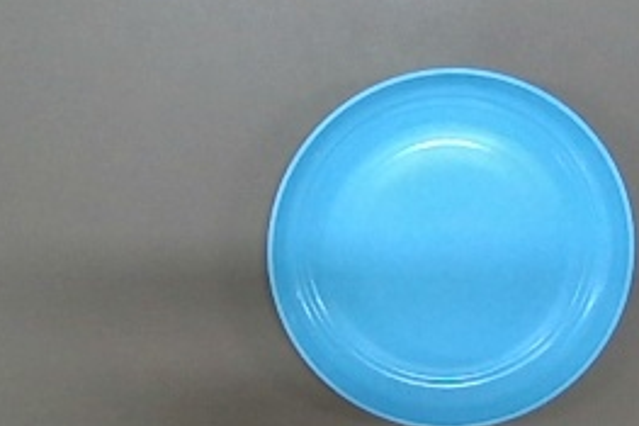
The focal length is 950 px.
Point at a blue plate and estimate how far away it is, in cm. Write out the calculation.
Location: (450, 239)
Edge pixels: (268, 248), (632, 248)
Apparent size = 632 − 268 = 364 px
Actual size ≈ 19.7 cm
Distance = focal length × actual size / apparent size = 950 × 19.7 / 364 = 51.4 cm
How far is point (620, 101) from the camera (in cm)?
52.4
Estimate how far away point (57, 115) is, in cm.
51.8
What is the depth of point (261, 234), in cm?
52.9
